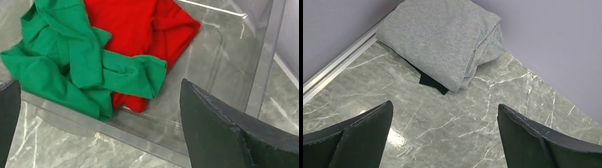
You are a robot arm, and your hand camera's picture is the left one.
left/right shift for the red t-shirt at 137,10: 5 centimeters to the right
left/right shift for the crumpled green t-shirt at 73,56: 5 centimeters to the left
fingertips to the red t-shirt at 137,10 along approach axis: 30 centimeters
the crumpled green t-shirt at 73,56 depth estimate: 45 centimeters
